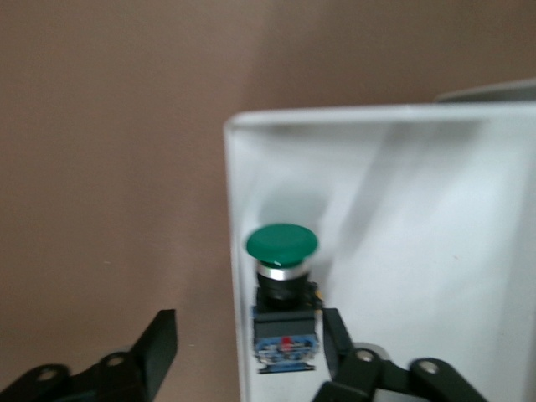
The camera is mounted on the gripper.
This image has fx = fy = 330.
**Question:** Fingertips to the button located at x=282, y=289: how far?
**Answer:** 1 inch

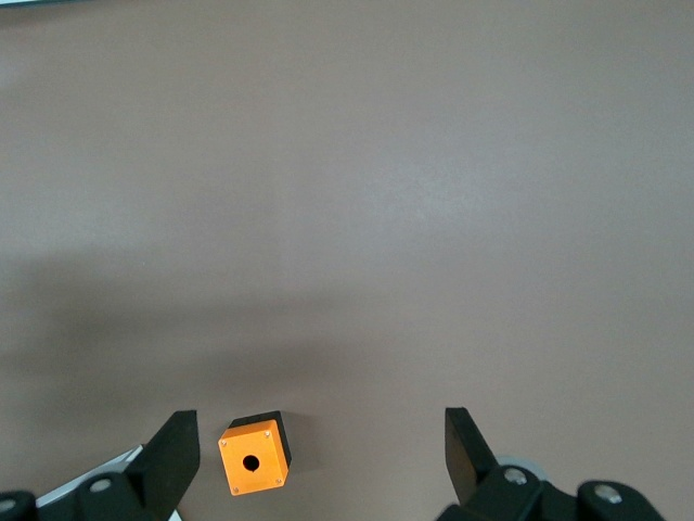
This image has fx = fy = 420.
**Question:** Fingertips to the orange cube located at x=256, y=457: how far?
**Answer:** 17 inches

